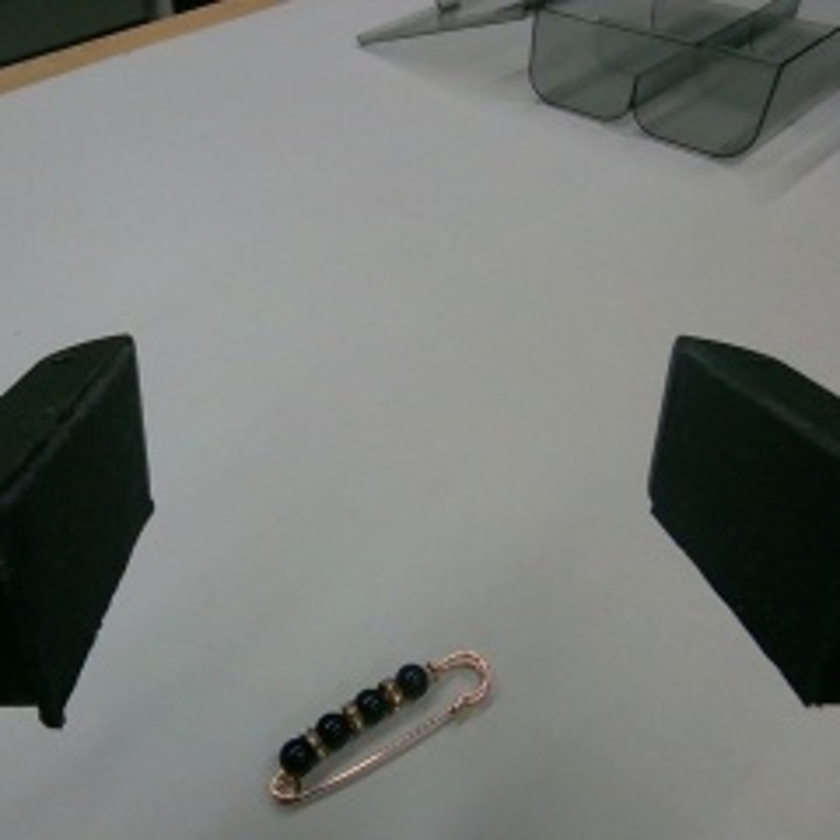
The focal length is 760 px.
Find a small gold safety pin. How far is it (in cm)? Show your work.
Pixel: (344, 726)
Opposite edges: (272, 787), (485, 660)
Size in pixels = sqrt((485 - 272)**2 + (787 - 660)**2) = 248 px
Physical size ~ 5.6 cm
Distance = focal length * physical size / size in pixels = 760 * 5.6 / 248 = 17.2 cm
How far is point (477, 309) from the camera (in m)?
0.277
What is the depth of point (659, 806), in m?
0.155
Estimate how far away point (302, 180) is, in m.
0.354
